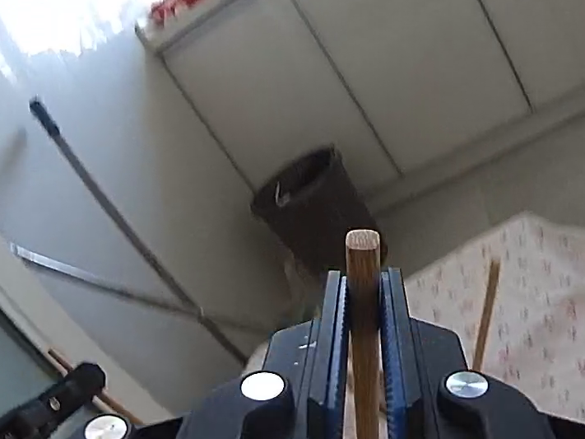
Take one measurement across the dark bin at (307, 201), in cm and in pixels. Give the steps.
Physical size ~ 22.1 cm
Opposite edges: (285, 245), (351, 181)
Apparent size = sqrt((351 - 285)**2 + (245 - 181)**2) = 92 px
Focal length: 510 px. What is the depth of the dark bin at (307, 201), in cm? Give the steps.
Depth = focal length * physical size / apparent size = 510 * 22.1 / 92 = 122.5 cm
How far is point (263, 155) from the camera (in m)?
1.403
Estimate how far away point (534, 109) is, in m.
1.317
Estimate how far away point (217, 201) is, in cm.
126.2
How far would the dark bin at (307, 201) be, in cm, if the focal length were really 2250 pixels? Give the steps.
Depth = focal length * physical size / apparent size = 2250 * 22.1 / 92 = 540.5 cm
